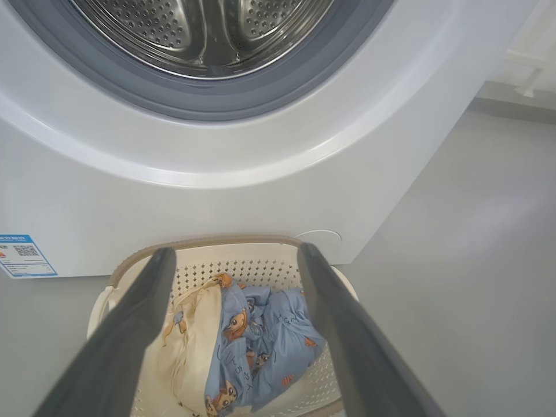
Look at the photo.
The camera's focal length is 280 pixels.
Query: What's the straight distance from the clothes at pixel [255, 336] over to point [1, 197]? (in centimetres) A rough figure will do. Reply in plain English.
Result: 37 centimeters or so.
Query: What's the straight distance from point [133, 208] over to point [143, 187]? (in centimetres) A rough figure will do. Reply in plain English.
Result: 4 centimeters or so.
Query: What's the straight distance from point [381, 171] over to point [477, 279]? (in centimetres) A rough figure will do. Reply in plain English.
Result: 45 centimeters or so.
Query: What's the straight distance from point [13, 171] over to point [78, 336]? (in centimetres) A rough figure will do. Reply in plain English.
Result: 26 centimeters or so.
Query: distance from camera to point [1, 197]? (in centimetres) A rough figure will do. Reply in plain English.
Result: Point [1, 197] sits about 28 centimeters away.
